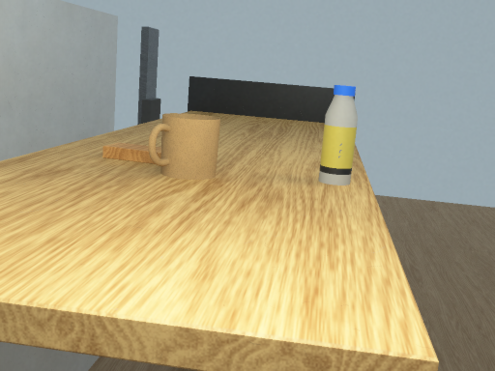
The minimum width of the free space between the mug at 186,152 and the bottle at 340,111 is 14.9 cm.
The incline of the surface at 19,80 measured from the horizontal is 90 deg.
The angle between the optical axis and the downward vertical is 78 deg.
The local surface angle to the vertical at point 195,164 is 1 deg.
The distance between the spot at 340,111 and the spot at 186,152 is 22.1 cm.
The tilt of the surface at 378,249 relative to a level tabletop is 0 deg.
